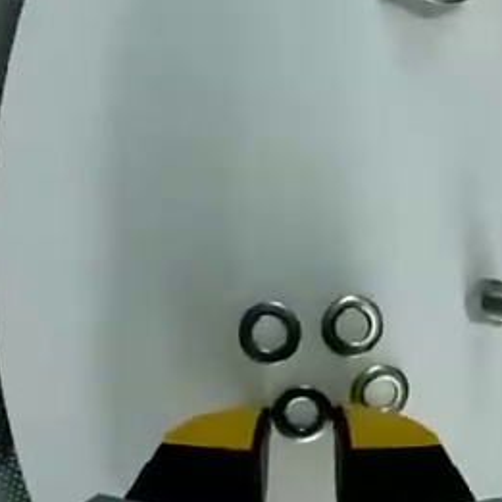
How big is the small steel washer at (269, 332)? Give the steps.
True size ≈ 1.9 cm
Edges: (239, 332), (301, 332)
Size in pixels = 301 - 239 = 62 px
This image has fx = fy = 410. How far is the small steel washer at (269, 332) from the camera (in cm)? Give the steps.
Distance = focal length * true size / size in pixels = 410 * 1.9 / 62 = 12.6 cm
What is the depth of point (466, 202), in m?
0.131
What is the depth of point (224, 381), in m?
0.125
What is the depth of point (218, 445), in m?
0.082
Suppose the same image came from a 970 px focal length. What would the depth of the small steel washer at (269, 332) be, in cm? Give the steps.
Distance = focal length * true size / size in pixels = 970 * 1.9 / 62 = 29.7 cm
